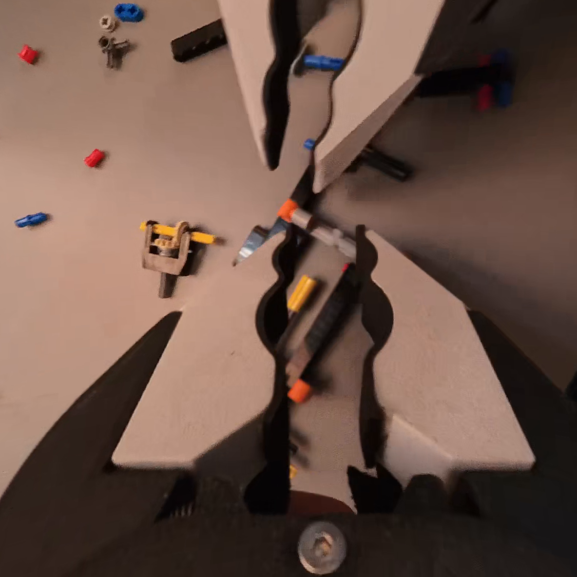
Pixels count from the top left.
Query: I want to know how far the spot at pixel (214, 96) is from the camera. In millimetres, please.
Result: 202 millimeters
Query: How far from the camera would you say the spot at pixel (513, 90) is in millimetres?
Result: 155 millimeters
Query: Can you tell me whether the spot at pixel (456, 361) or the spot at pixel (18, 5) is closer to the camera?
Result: The spot at pixel (456, 361)
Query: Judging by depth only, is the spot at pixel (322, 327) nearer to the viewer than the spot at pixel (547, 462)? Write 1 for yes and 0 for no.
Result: 0
